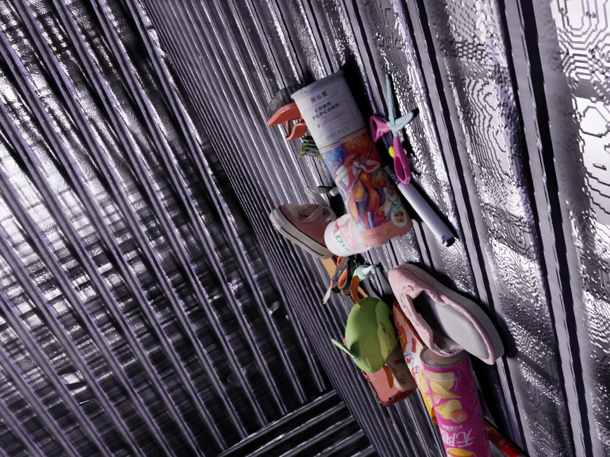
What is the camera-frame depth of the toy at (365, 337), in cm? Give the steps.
Edges: (355, 274), (391, 387)
True size parallel to the image plane ~ 22.0 cm
Size in pixels = sqrt((391 - 355)**2 + (387 - 274)**2) = 119 px
Focal length ~ 580 px
Distance from the camera = focal length * true size / size in pixels = 580 * 22.0 / 119 = 107.2 cm
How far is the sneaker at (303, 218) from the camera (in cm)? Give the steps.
Edges: (284, 203), (329, 258)
True size parallel to the image plane ~ 13.8 cm
Size in pixels = sqrt((329 - 284)**2 + (258 - 203)**2) = 71 px
Distance from the camera = focal length * true size / size in pixels = 580 * 13.8 / 71 = 112.7 cm
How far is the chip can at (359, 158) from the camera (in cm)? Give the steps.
Edges: (312, 82), (387, 242)
True size parallel to the image plane ~ 22.2 cm
Size in pixels = sqrt((387 - 312)**2 + (242 - 82)**2) = 177 px
Distance from the camera = focal length * true size / size in pixels = 580 * 22.2 / 177 = 72.7 cm
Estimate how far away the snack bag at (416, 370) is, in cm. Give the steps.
Edges: (398, 304), (434, 423)
True size parallel to the image plane ~ 21.0 cm
Size in pixels = sqrt((434 - 398)**2 + (423 - 304)**2) = 124 px
Distance from the camera = focal length * true size / size in pixels = 580 * 21.0 / 124 = 98.2 cm
